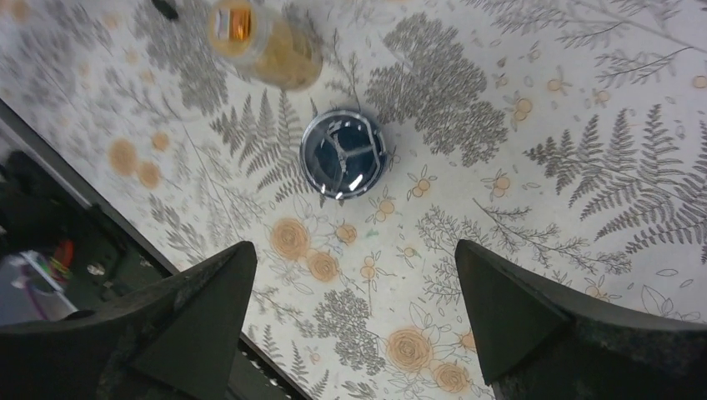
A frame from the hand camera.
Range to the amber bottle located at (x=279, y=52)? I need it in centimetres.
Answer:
25.2 centimetres.
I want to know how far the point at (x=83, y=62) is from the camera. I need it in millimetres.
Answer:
391 millimetres.
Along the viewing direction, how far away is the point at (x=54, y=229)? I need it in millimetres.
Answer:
395 millimetres.
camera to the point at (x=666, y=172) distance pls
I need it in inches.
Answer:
9.8 inches.
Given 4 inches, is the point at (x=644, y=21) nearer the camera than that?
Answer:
No.
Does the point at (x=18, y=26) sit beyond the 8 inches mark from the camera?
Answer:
Yes.
